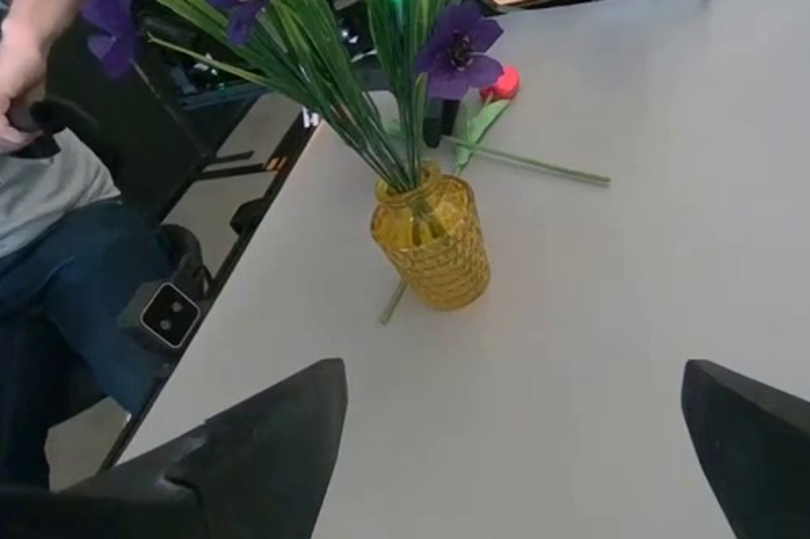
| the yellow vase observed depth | 0.337 meters |
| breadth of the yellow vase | 0.067 meters |
